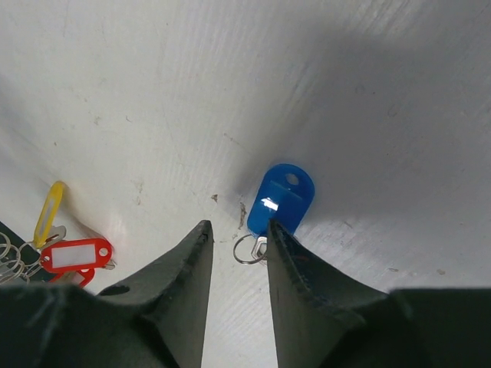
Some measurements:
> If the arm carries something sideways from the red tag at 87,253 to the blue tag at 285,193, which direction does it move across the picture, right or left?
right
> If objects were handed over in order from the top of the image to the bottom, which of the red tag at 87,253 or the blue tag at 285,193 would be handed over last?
the red tag
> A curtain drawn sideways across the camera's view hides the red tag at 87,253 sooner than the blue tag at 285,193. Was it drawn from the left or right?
left
